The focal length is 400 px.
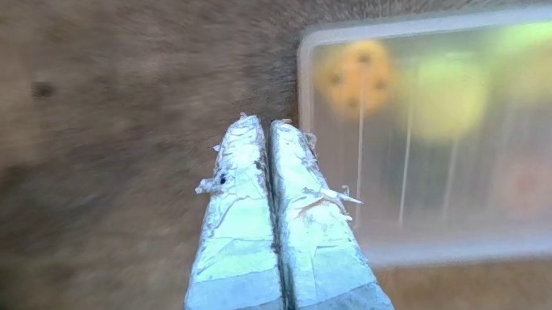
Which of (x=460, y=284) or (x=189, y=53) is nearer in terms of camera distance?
(x=189, y=53)

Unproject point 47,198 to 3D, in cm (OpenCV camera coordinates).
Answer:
(-22.4, 4.3, 36.6)

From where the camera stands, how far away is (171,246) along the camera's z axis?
40.3 centimetres

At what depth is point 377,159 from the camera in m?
0.308

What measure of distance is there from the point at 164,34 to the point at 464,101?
22.8cm

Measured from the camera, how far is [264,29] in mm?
312

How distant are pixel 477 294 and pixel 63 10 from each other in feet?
1.655

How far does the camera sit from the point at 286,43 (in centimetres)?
31.8

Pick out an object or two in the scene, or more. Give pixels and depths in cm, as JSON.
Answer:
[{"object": "ribbed translucent lid", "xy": [452, 178], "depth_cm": 32.2}, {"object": "yellow die", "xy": [356, 79], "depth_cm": 28.1}]

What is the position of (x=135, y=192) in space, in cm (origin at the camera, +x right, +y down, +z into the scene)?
(-13.6, 3.6, 37.0)

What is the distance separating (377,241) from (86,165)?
265 millimetres

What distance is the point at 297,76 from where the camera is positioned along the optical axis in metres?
0.332

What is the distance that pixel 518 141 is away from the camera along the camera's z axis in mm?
314

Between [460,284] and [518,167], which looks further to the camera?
[460,284]

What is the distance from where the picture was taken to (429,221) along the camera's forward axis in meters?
0.336

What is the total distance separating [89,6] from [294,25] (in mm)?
159

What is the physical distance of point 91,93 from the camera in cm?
32.2

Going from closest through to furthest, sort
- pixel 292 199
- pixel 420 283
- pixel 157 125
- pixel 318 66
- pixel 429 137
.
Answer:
pixel 292 199
pixel 318 66
pixel 429 137
pixel 157 125
pixel 420 283
